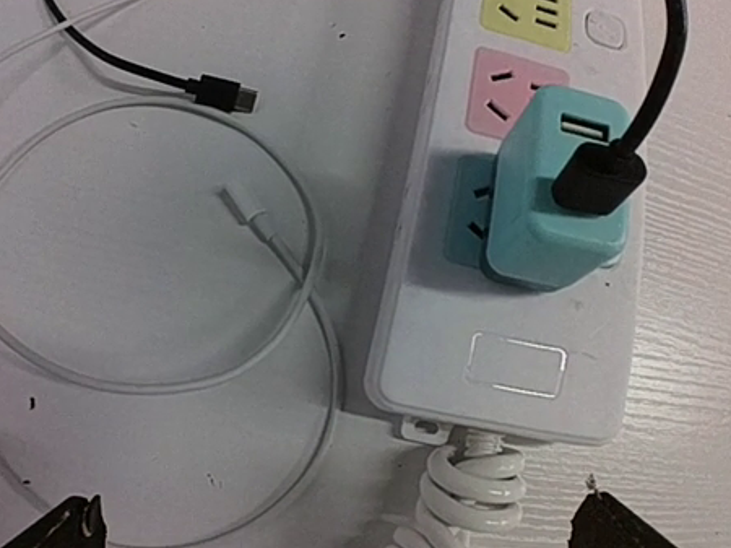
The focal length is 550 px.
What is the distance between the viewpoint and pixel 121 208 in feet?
0.603

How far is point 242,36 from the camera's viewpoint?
0.201m

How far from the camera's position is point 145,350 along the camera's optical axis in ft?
0.573

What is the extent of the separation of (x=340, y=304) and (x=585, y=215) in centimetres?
9.3

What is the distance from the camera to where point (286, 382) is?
0.578 ft

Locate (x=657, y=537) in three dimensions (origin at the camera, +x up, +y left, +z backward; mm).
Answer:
(-44, -49, -76)

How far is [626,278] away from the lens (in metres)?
0.159

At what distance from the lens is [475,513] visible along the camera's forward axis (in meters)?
0.145

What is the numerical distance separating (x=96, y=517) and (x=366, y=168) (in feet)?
0.466

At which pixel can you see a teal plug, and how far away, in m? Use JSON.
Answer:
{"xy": [545, 199], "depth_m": 0.113}

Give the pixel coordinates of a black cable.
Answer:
(671, 18)

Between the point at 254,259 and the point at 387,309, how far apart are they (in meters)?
0.054

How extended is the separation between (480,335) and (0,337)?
0.166 meters

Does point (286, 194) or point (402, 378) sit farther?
point (286, 194)

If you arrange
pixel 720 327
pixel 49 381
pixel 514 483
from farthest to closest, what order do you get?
1. pixel 720 327
2. pixel 49 381
3. pixel 514 483

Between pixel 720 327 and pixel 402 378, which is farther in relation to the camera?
pixel 720 327

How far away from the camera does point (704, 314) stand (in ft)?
0.628

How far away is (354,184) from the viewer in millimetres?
191

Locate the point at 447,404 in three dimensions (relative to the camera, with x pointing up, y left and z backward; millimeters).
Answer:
(-36, -23, -148)
